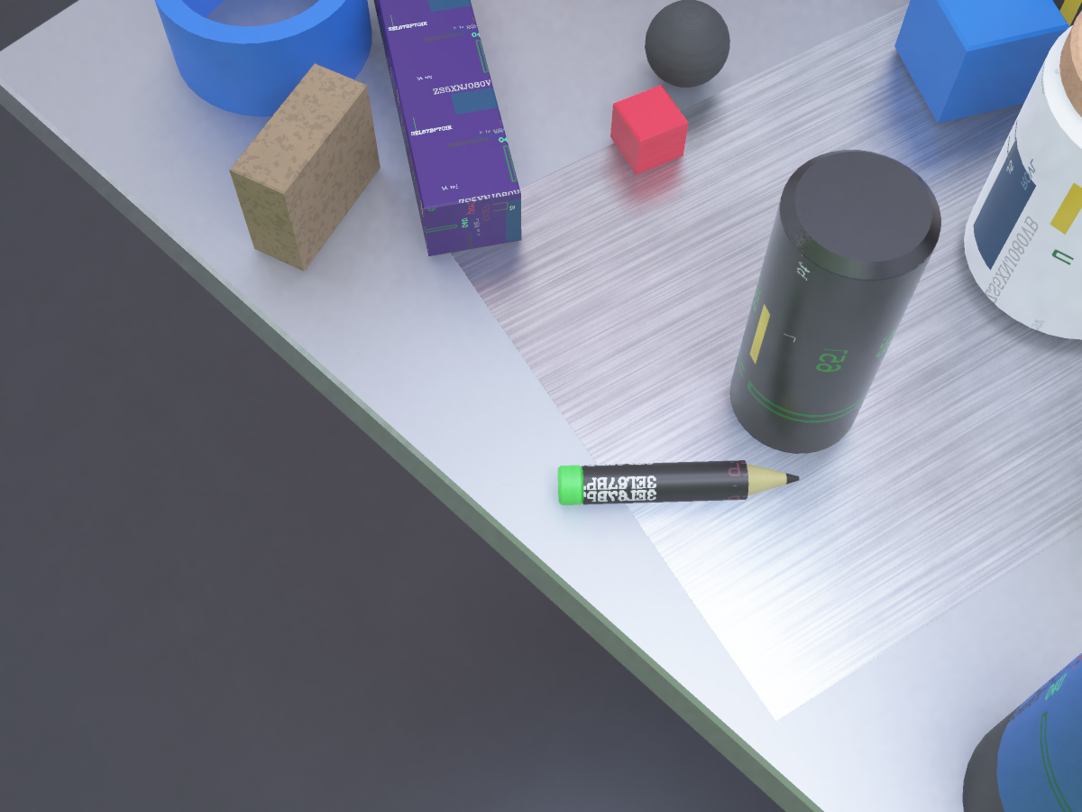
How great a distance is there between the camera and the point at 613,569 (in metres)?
0.512

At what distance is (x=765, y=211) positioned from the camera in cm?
59.4

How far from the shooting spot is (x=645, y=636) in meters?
0.499

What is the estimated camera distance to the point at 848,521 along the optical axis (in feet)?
1.712

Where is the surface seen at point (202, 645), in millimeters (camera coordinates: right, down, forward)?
(-367, 259, 1420)

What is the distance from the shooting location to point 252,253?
58.2 centimetres

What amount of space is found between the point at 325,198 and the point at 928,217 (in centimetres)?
26.0

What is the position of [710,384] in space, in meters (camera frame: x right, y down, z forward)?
(0.071, -0.009, 0.551)

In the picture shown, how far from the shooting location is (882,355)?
480 millimetres

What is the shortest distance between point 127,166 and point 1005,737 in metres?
0.443

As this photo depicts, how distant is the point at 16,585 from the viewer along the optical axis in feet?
4.764

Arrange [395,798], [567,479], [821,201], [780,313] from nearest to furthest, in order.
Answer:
1. [821,201]
2. [780,313]
3. [567,479]
4. [395,798]

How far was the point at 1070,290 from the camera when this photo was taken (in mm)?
529

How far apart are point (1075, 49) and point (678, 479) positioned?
0.213 m

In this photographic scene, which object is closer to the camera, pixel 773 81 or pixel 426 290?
pixel 426 290

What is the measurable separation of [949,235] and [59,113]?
417mm

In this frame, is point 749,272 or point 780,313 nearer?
point 780,313
